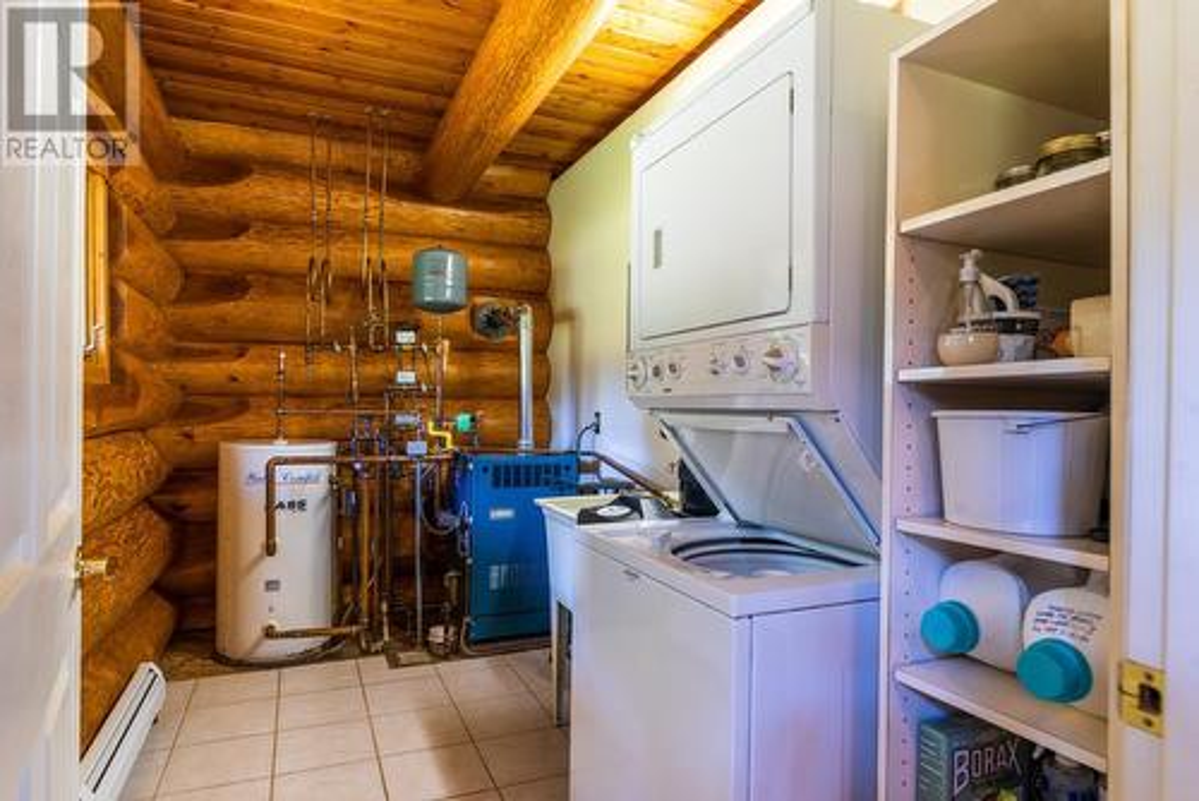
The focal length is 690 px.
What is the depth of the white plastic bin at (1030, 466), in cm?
102.9
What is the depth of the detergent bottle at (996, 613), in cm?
116.3
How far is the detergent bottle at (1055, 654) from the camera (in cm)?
98.6
